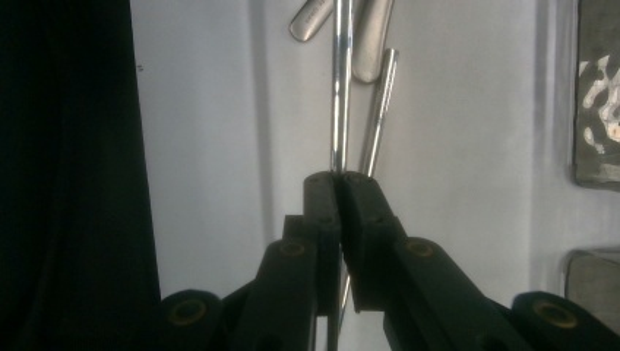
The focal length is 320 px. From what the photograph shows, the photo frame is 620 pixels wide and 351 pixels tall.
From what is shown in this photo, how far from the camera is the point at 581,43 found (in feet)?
0.589

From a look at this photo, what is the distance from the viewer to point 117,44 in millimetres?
153

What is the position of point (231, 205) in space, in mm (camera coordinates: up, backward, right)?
(-16, -166, -41)

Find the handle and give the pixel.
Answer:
(337,94)

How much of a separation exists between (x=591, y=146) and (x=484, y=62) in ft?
0.251

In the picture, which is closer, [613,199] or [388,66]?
[388,66]

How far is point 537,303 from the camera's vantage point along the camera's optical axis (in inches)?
2.15

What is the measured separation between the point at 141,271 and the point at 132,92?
0.304ft

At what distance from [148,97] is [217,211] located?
0.066m

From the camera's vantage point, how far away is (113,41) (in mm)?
153

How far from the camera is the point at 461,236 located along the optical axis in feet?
0.611

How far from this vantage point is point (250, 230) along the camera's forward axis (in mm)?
169

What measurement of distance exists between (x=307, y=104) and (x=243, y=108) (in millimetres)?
33

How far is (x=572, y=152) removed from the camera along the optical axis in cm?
18.9

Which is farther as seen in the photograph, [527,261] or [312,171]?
[527,261]

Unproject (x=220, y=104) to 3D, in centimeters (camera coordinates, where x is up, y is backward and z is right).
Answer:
(3.6, -16.0, -4.5)

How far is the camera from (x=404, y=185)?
0.178 m

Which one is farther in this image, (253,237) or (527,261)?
(527,261)
